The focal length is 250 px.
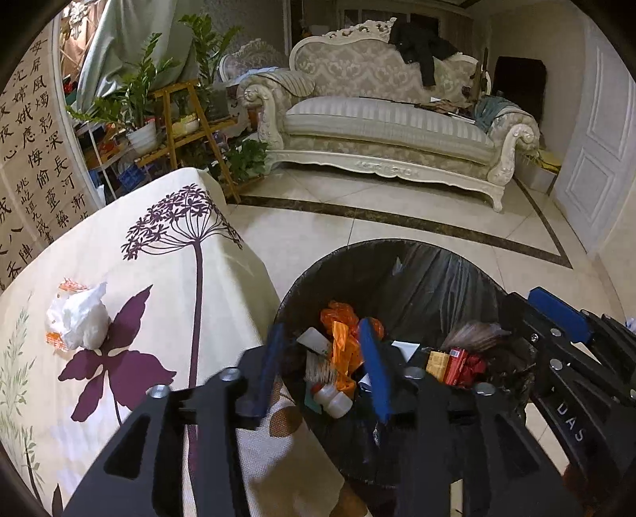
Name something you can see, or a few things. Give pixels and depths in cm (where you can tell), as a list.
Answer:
- black liner [433,274]: 28.4 cm
- small white bottle [332,398]: 20.3 cm
- white door [596,159]
- wooden plant stand [187,119]: 86.3 cm
- flowered tablecloth [167,254]: 18.1 cm
- cream sofa [382,127]: 114.1 cm

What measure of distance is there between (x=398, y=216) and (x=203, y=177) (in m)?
1.11

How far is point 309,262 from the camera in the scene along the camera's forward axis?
40.29 inches

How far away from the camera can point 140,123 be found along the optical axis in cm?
76.7

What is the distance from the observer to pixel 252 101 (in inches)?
47.31

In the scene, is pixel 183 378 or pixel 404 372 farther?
pixel 183 378

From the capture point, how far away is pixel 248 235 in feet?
3.75

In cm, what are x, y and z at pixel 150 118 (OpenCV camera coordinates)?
(-85.5, -74.4, 82.6)

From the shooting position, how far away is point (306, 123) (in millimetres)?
1224

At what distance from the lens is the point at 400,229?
116.1cm

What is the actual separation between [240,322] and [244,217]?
119.7 cm

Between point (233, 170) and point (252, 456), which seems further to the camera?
point (233, 170)

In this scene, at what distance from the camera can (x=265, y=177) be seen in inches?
59.73

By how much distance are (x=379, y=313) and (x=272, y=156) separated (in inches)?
56.15

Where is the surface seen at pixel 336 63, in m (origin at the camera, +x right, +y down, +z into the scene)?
(0.115, -1.564, 1.387)

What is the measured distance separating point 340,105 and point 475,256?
1097mm

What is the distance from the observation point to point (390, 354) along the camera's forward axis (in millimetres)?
91

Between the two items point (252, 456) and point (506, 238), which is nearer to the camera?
point (252, 456)
